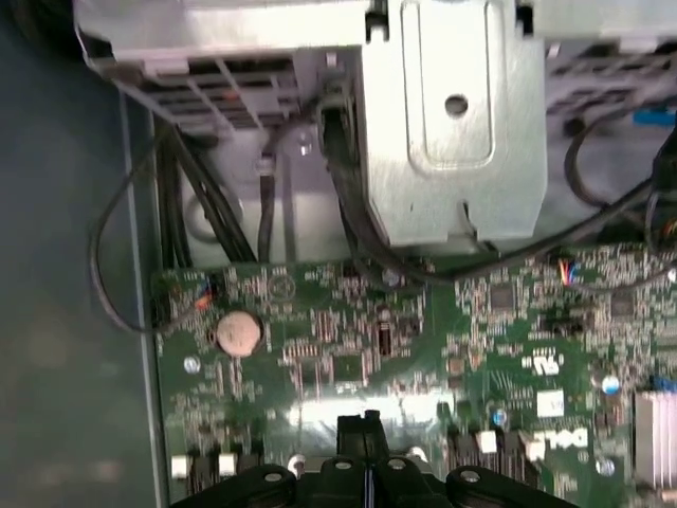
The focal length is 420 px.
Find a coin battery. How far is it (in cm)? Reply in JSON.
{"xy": [236, 333], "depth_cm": 18.9}
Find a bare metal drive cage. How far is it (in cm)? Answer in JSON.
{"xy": [455, 128], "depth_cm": 11.0}
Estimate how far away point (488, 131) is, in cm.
11.0
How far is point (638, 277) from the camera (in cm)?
19.7
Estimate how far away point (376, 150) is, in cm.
11.0
